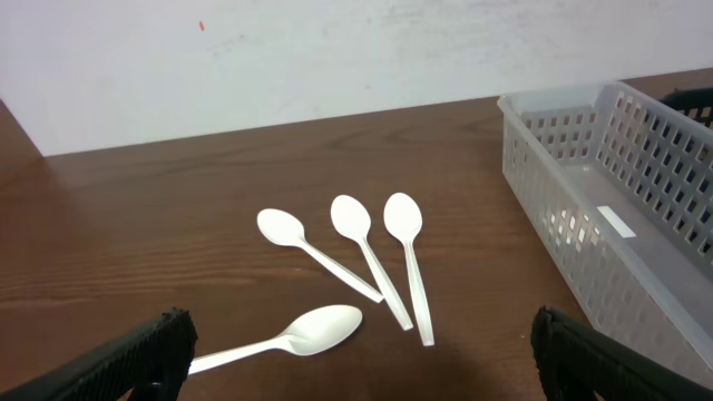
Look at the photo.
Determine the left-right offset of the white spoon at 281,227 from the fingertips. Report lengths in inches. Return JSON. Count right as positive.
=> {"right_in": -3.2}
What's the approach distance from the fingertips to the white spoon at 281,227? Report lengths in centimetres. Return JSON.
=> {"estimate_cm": 25.2}
